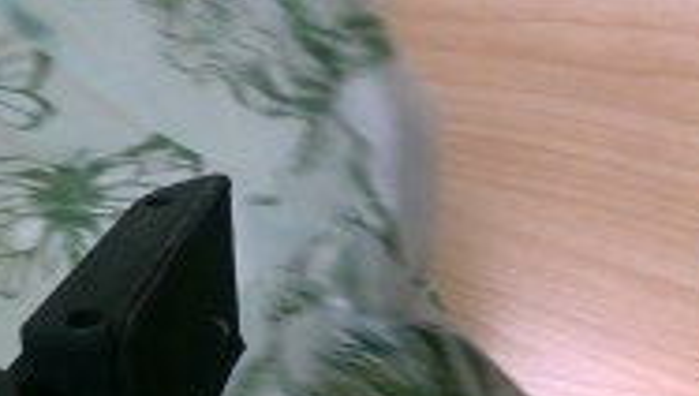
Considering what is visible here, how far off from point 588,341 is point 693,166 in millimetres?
70

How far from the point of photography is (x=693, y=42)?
262 millimetres

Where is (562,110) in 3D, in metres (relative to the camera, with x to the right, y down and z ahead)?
(0.072, -0.030, 0.270)

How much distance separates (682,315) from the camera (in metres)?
0.273

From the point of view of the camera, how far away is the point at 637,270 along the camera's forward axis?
0.273m

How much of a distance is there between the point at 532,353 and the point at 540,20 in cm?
11.4

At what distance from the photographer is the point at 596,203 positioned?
10.70 inches

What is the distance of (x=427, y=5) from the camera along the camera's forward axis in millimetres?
271

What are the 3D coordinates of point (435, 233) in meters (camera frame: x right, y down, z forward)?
(0.030, 0.012, 0.275)

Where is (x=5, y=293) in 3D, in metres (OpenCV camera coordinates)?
(-0.116, 0.032, 0.285)

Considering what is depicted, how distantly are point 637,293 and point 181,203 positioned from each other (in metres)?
0.216

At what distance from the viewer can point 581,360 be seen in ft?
0.914

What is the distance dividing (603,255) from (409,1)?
10.9 cm

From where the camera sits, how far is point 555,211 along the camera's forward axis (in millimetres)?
274

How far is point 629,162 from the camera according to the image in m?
0.269

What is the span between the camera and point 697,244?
270 mm
